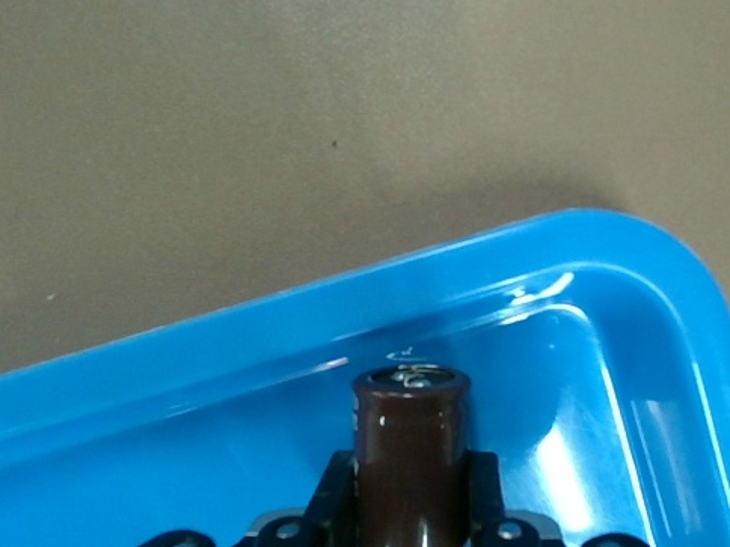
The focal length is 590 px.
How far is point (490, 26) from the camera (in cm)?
16.1
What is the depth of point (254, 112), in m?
0.161
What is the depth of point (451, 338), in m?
0.165
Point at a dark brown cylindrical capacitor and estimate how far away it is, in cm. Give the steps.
Position in the image: (409, 498)
Edges: (358, 501), (468, 501)
Size in the image = 468 − 358 = 110 px
Actual size ≈ 2.6 cm
Depth = focal length × actual size / size in the image = 590 × 2.6 / 110 = 13.9 cm
